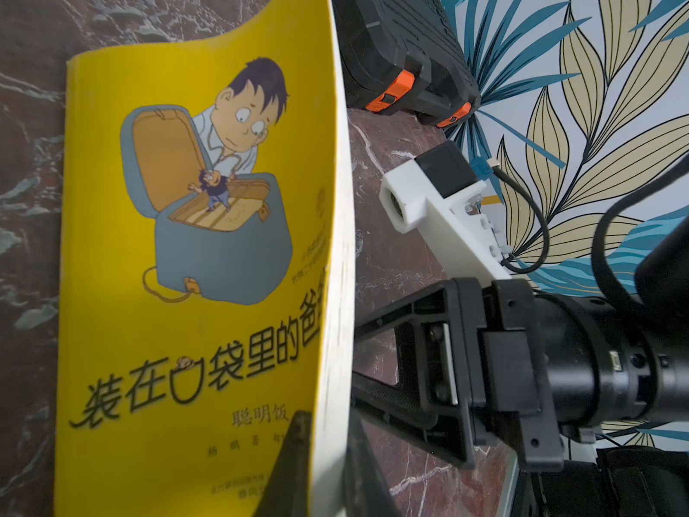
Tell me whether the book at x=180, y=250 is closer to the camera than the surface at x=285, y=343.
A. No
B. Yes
A.
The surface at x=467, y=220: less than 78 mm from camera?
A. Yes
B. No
B.
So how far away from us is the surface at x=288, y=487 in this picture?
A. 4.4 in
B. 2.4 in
B.
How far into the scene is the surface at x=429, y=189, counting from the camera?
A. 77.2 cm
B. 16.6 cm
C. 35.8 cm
B.
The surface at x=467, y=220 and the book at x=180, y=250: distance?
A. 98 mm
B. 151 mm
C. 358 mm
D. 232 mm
B.
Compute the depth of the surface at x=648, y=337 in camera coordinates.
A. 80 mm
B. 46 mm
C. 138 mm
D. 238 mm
C.
